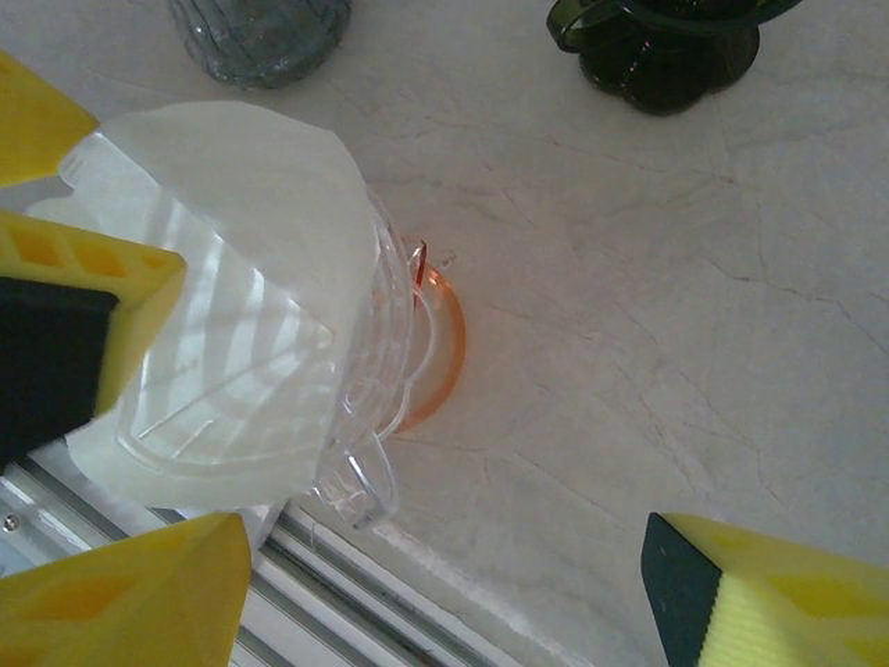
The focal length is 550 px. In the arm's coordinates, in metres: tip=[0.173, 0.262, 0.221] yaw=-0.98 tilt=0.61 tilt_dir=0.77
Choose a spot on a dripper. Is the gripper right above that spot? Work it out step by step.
Dripper: at (364, 466)
Spot straight below the gripper: (493, 450)
Error right in the picture: about -0.073 m
Error up in the picture: about -0.009 m
Picture right, in the arm's axes = (cos(yaw), sin(yaw)) = (cos(-0.98), sin(-0.98)) = (0.557, -0.830)
Picture up, in the arm's axes = (-sin(yaw), cos(yaw)) = (0.830, 0.557)
Move = error right * picture right + error up * picture up = -0.073 * (0.557, -0.830) + (-0.009) * (0.830, 0.557) = (-0.048, 0.056) m
New position = tip + move = (0.173, 0.262) + (-0.048, 0.056) = (0.125, 0.318) m
Length of the move = sqrt((-0.048)^2 + 0.056^2) = 0.074 m
Lined up (within 0.02 m)? 0.074 >= 0.02, so no
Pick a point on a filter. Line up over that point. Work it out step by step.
Filter: at (238, 209)
Spot straight below the gripper: (493, 450)
Error right in the picture: about -0.066 m
Error up in the picture: about 0.080 m
Picture right, in the arm's axes = (cos(yaw), sin(yaw)) = (cos(-0.98), sin(-0.98)) = (0.557, -0.830)
Picture up, in the arm's axes = (-sin(yaw), cos(yaw)) = (0.830, 0.557)
Move = error right * picture right + error up * picture up = -0.066 * (0.557, -0.830) + 0.080 * (0.830, 0.557) = (0.030, 0.099) m
New position = tip + move = (0.173, 0.262) + (0.030, 0.099) = (0.203, 0.361) m
Length of the move = sqrt(0.030^2 + 0.099^2) = 0.103 m
Lined up before moving (within 0.02 m)? 0.103 >= 0.02, so no
